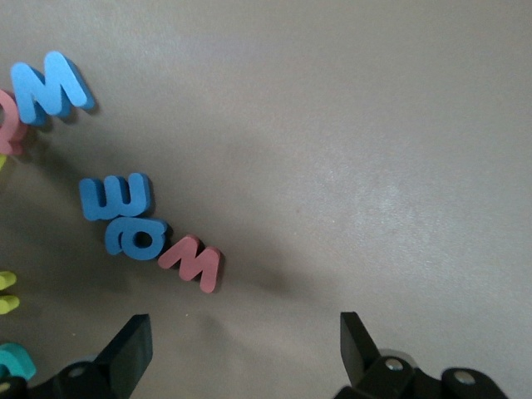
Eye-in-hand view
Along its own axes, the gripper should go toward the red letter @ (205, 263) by 2.4 centimeters to the left and 2.1 centimeters up.
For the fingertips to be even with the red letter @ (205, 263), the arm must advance 2.2 centimeters.
